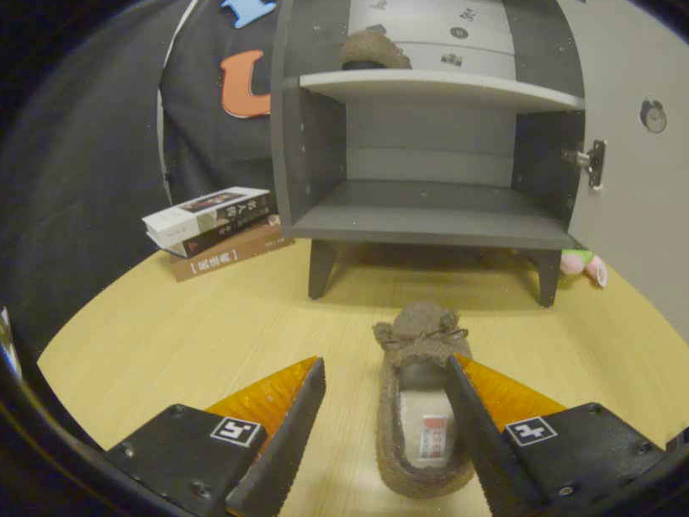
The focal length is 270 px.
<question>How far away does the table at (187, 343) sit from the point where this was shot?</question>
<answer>~295 mm</answer>
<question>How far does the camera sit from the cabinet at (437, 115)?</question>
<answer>~410 mm</answer>
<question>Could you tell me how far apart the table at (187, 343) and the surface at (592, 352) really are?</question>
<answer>~517 mm</answer>
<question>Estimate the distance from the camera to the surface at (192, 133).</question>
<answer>~717 mm</answer>
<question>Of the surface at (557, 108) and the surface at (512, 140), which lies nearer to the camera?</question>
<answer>the surface at (557, 108)</answer>
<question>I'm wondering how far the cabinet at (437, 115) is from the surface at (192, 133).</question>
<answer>~784 mm</answer>
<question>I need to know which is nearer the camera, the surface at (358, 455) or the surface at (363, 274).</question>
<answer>the surface at (358, 455)</answer>
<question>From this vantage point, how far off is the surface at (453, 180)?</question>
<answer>~465 mm</answer>
